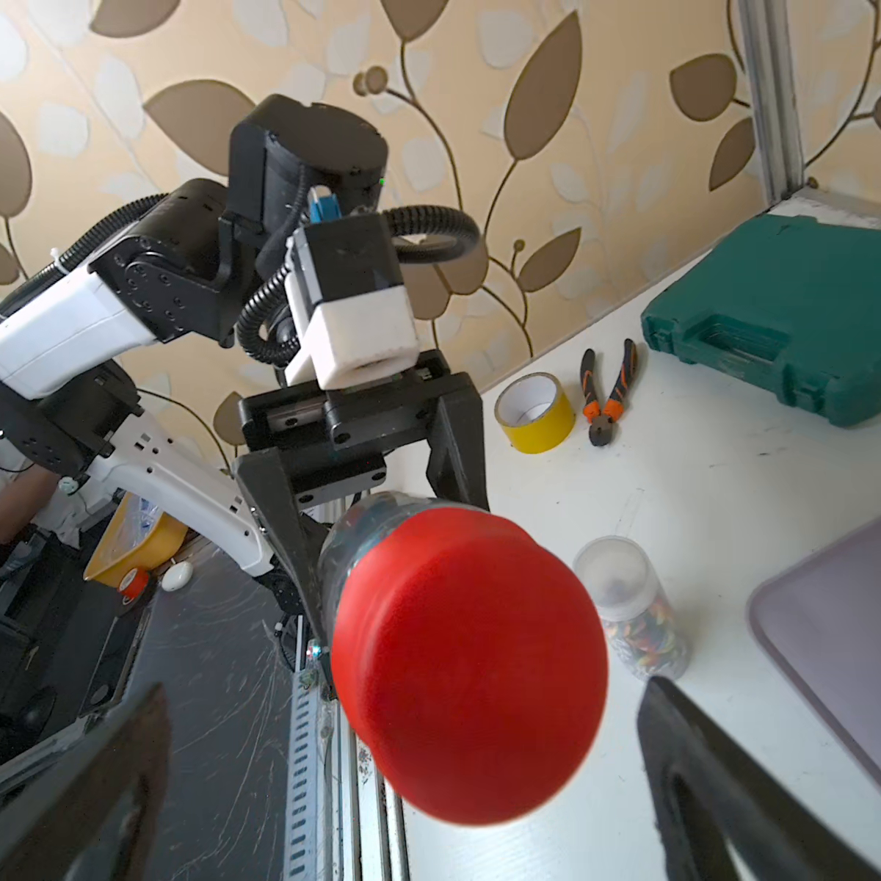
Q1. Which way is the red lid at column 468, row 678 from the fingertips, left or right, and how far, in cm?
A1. 1.5 centimeters right

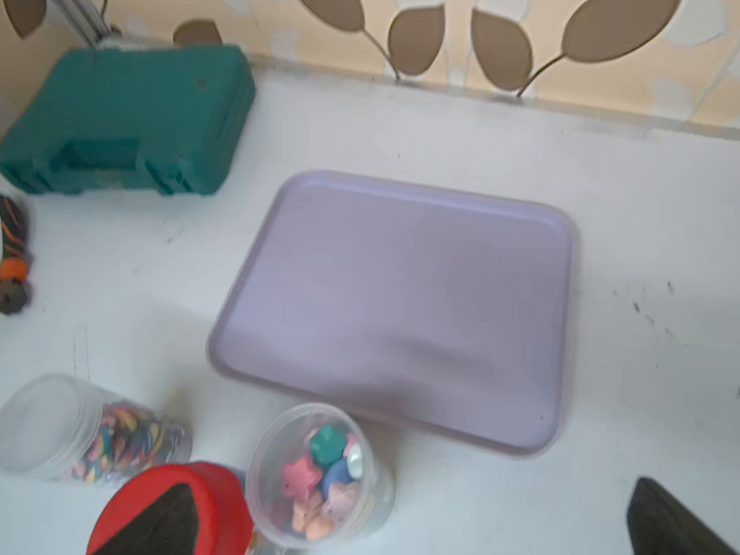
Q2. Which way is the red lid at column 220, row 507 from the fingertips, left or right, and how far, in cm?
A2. 9.5 centimeters left

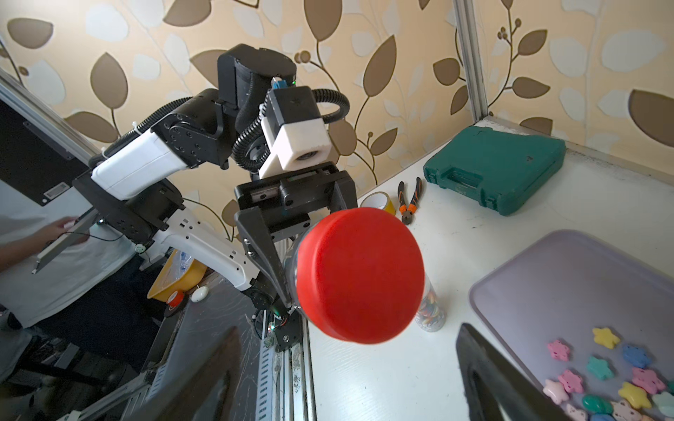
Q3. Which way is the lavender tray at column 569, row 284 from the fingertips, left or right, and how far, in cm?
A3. 34.0 centimeters right

